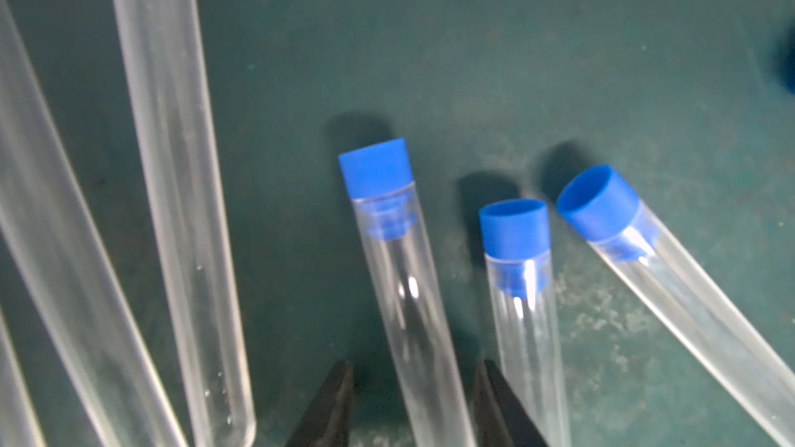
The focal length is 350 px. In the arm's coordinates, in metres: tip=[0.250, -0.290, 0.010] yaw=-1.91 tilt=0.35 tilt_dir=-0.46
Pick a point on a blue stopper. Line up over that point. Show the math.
Blue stopper: pixel (376, 170)
Spot straight below the gripper: (415, 389)
Gap right in the image ~ -0.009 m
Gap up in the image ~ 0.056 m
Image right, in the arm's axes = (cos(yaw), sin(yaw)) = (cos(-1.91), sin(-1.91)) = (-0.333, -0.943)
Image up, in the arm's axes = (-sin(yaw), cos(yaw)) = (0.943, -0.333)
Move = gap right * image right + gap up * image up = -0.009 * (-0.333, -0.943) + 0.056 * (0.943, -0.333) = (0.056, -0.010) m
Target = tip + move = (0.250, -0.290) + (0.056, -0.010) = (0.306, -0.300) m
Distance to move = sqrt(0.056**2 + (-0.010)**2) = 0.057 m
Already lined up (within 0.02 m)? 0.057 >= 0.02, so no
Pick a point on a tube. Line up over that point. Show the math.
Tube: pixel (407, 298)
Spot straight below the gripper: (415, 389)
Gap right in the image ~ -0.003 m
Gap up in the image ~ 0.026 m
Image right, in the arm's axes = (cos(yaw), sin(yaw)) = (cos(-1.91), sin(-1.91)) = (-0.333, -0.943)
Image up, in the arm's axes = (-sin(yaw), cos(yaw)) = (0.943, -0.333)
Move = gap right * image right + gap up * image up = -0.003 * (-0.333, -0.943) + 0.026 * (0.943, -0.333) = (0.026, -0.006) m
Target = tip + move = (0.250, -0.290) + (0.026, -0.006) = (0.276, -0.296) m
Distance to move = sqrt(0.026**2 + (-0.006)**2) = 0.027 m
Already lined up (within 0.02 m)? 0.027 >= 0.02, so no
